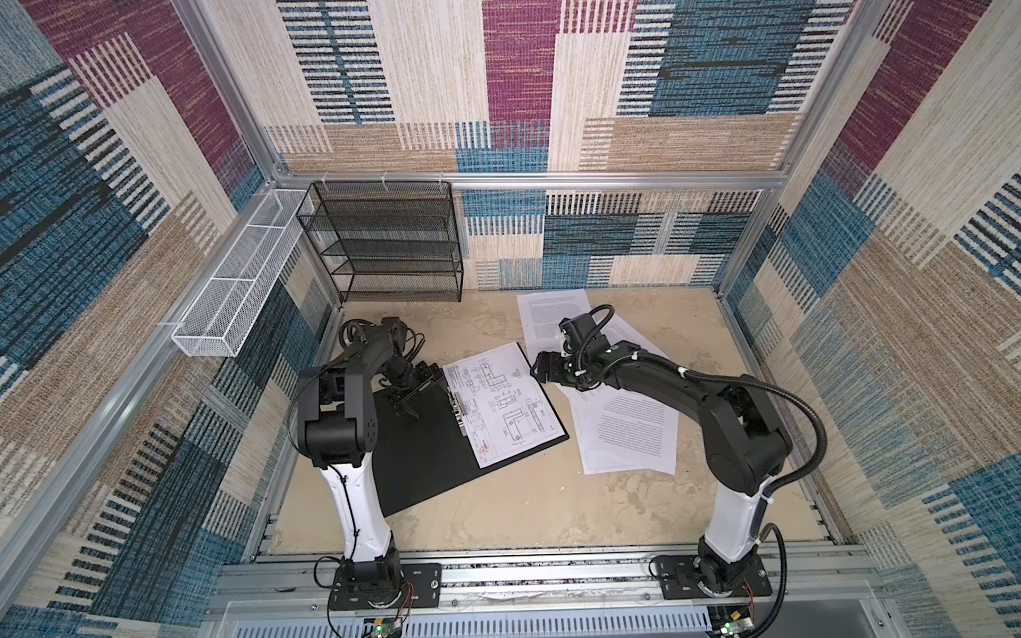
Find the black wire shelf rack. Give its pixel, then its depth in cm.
(379, 242), 113.1 cm
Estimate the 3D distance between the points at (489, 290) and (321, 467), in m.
0.789
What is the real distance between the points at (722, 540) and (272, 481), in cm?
93.6
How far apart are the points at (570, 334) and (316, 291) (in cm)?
80.3
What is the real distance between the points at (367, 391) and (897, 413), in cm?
88.9
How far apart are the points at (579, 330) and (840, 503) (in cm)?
66.8
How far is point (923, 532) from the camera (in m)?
0.668
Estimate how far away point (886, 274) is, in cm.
71.7
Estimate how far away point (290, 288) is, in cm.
103.2
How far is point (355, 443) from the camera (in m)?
0.553
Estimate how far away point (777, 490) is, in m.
0.526
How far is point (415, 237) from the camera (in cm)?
111.6
